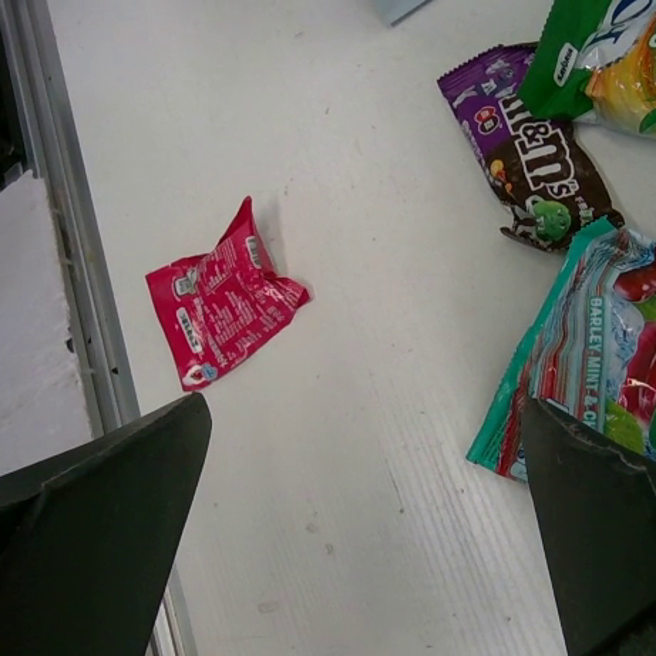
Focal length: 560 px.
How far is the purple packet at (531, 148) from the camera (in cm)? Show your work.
Actual size ≈ 4.7 cm
Endpoints: (486, 172), (572, 128)
Size in the image = sqrt((572 - 486)^2 + (172 - 128)^2) = 97 px
Distance from the camera = focal length * actual size / size in the image = 560 * 4.7 / 97 = 27.1 cm
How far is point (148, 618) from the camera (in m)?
0.114
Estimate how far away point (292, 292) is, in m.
0.332
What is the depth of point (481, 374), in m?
0.288
